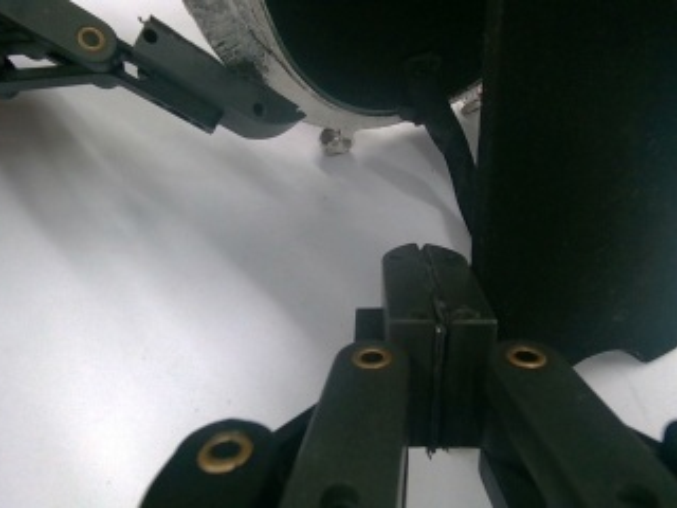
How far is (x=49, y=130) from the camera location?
18.9cm

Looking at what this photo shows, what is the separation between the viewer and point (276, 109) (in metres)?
0.119

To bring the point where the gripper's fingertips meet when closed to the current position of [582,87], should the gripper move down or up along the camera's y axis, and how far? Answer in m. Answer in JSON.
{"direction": "up", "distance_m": 0.042}

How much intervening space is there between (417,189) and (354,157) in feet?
0.090

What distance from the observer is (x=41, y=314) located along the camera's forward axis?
143 mm

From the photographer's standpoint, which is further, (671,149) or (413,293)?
(671,149)

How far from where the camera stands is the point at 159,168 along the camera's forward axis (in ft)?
0.569

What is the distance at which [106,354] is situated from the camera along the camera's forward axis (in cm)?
13.3

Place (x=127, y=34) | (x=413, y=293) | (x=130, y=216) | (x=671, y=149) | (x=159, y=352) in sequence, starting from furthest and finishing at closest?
(x=127, y=34) → (x=130, y=216) → (x=159, y=352) → (x=671, y=149) → (x=413, y=293)

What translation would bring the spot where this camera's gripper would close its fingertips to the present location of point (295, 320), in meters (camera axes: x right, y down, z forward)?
(-0.032, 0.013, 0.023)

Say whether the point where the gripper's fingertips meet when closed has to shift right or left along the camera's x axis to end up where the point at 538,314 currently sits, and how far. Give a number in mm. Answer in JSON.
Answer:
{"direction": "right", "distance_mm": 20}

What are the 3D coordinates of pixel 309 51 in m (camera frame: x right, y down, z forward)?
(-0.007, -0.049, 0.113)

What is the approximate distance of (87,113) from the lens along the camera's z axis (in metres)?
0.193

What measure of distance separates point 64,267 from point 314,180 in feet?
0.274

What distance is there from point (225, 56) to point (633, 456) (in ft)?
0.370

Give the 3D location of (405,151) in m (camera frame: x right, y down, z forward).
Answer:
(0.025, -0.038, 0.169)

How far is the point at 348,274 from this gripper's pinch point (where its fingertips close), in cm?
3.5

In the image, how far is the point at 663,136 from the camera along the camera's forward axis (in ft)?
0.321

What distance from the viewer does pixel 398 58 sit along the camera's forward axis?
0.411 ft

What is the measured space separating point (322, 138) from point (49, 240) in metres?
0.096

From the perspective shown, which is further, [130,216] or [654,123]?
[130,216]

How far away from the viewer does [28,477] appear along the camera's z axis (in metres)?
0.117

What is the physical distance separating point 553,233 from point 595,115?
0.031 meters

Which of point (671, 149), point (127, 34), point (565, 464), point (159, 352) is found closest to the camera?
point (565, 464)

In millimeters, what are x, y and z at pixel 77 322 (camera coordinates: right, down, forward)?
(-75, 20, 140)

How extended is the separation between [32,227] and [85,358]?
0.057 meters
